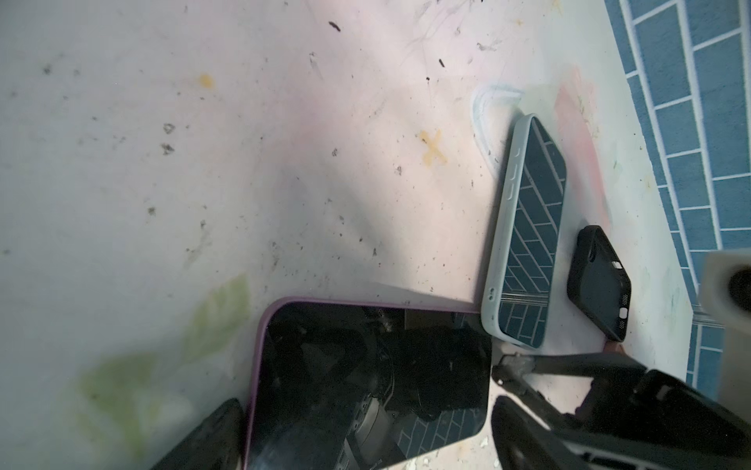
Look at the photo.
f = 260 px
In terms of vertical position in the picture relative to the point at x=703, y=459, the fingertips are further up.
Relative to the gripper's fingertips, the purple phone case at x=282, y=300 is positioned 3 cm left, 3 cm up and 3 cm forward.
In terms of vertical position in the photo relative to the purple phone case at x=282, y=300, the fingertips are further down.
